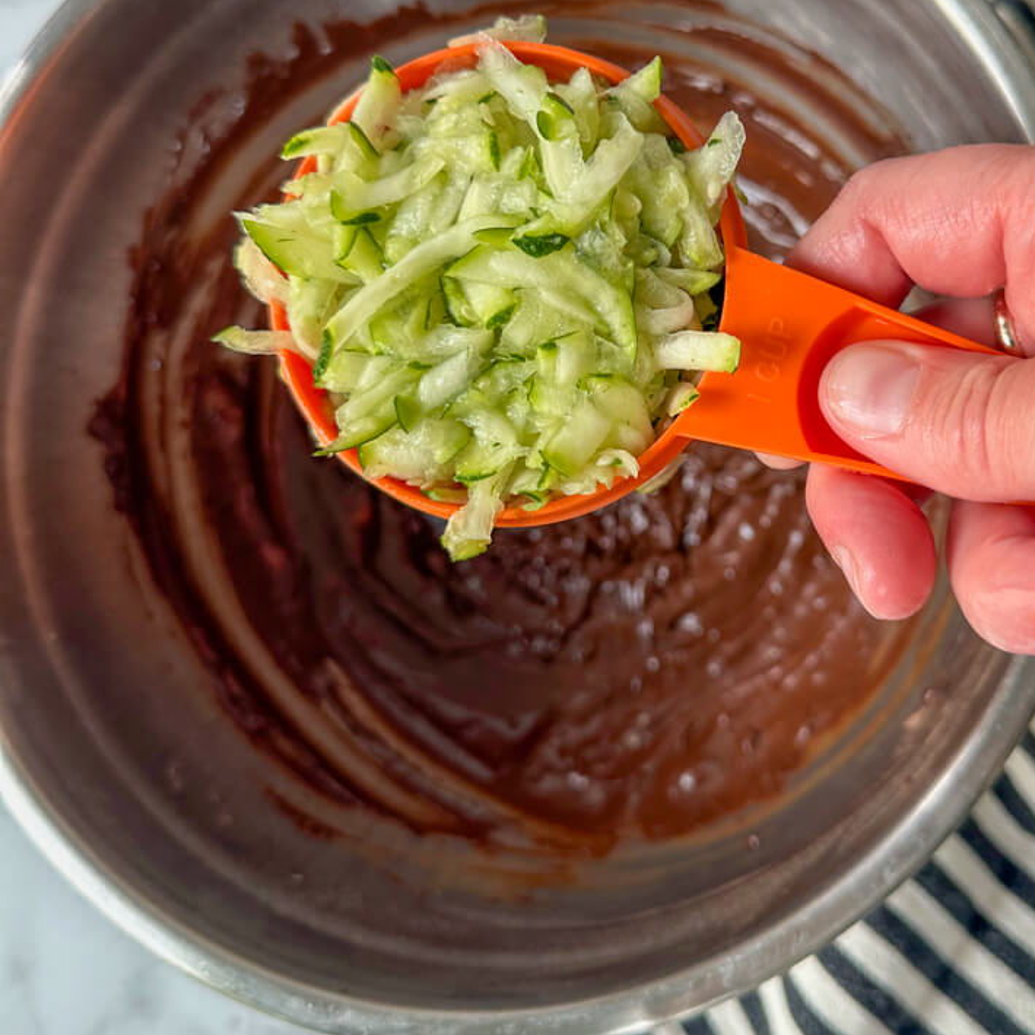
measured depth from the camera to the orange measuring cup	34.1 centimetres
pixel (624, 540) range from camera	40.3 centimetres
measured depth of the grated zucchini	32.5 centimetres
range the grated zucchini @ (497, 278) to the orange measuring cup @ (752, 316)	4.8 centimetres
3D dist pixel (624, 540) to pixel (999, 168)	11.7 centimetres
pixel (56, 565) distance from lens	37.8 centimetres
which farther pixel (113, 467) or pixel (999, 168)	pixel (113, 467)
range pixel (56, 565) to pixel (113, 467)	2.5 centimetres
